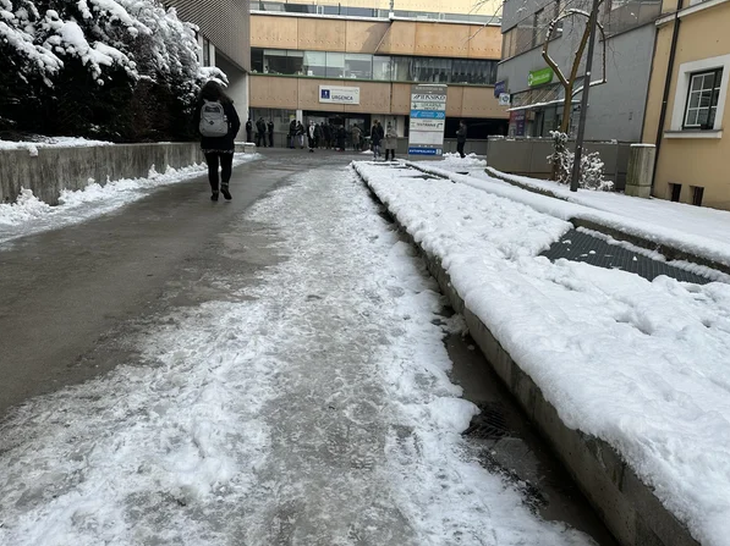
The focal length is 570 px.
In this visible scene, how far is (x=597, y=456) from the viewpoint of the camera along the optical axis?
1.98m

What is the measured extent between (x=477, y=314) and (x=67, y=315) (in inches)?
109

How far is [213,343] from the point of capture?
3461 millimetres

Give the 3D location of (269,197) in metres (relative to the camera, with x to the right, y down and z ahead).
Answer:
(-1.78, -1.42, 10.63)

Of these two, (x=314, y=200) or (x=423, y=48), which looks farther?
(x=423, y=48)

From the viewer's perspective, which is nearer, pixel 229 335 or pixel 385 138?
pixel 229 335

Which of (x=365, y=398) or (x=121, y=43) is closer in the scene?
(x=365, y=398)

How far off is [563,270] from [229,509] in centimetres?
322

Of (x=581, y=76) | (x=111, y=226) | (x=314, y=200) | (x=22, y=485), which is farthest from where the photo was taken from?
(x=581, y=76)

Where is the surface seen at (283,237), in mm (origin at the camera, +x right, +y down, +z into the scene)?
(-984, -427, 6840)

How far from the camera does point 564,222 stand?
664 cm

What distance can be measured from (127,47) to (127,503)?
12255 millimetres

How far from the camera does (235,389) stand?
2.88m

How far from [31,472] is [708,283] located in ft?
14.3

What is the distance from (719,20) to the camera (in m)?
12.1

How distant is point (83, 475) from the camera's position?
219 cm

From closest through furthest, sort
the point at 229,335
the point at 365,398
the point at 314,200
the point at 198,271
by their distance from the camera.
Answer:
the point at 365,398
the point at 229,335
the point at 198,271
the point at 314,200

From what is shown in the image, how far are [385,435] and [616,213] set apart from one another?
274 inches

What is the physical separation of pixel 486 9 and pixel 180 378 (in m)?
53.6

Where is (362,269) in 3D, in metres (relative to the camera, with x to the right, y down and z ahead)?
(-0.02, -0.04, 5.42)

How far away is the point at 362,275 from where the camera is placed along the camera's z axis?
5.20 meters

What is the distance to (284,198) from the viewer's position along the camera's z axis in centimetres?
1058

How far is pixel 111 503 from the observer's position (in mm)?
2033
